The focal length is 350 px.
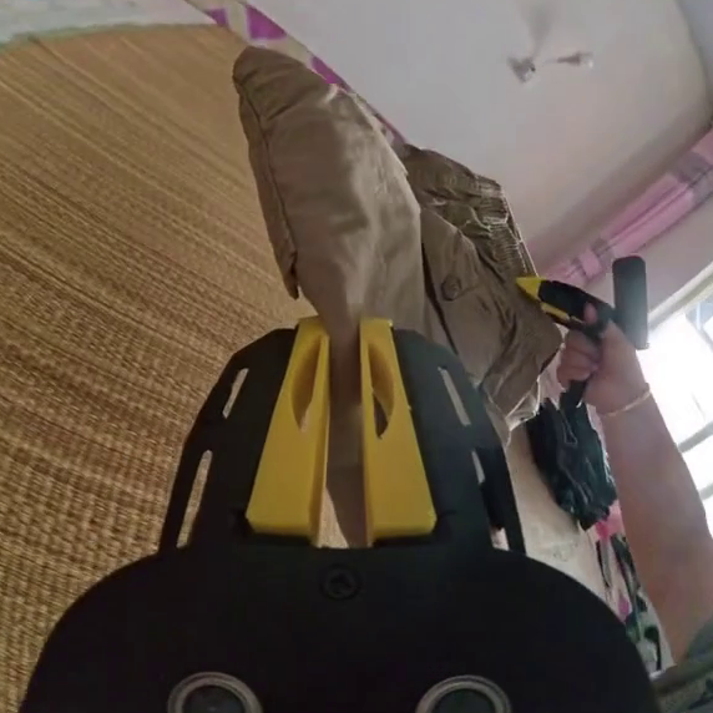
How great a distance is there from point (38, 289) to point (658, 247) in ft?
11.458

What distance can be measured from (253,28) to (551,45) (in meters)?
1.926

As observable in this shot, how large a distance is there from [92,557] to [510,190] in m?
2.937

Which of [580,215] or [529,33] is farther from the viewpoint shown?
[580,215]

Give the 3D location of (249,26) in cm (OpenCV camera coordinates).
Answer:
(-63.0, -191.3, 143.1)

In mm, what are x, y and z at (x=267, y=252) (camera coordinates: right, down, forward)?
(-179, -206, 671)

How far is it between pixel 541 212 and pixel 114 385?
123.02 inches

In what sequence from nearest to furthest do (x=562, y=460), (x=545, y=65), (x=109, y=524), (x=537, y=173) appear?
(x=109, y=524) → (x=562, y=460) → (x=545, y=65) → (x=537, y=173)

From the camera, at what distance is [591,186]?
2.322m

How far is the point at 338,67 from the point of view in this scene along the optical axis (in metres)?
1.710

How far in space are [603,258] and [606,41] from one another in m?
1.707

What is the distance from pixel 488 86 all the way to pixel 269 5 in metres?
1.488

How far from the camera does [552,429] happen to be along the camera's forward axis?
4.101 ft

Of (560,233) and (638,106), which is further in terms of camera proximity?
(560,233)

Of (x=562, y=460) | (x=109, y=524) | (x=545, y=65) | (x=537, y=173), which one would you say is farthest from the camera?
(x=537, y=173)

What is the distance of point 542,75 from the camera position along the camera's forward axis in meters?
1.694

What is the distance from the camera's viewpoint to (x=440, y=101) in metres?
1.899

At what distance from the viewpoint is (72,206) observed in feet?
1.199

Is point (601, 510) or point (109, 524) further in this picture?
point (601, 510)

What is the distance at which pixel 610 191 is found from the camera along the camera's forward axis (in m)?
2.339

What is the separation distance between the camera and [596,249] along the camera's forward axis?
2457 millimetres

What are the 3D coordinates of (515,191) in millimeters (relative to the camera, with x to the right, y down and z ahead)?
(1267, -1269, 2418)

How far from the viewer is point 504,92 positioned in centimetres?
182.4
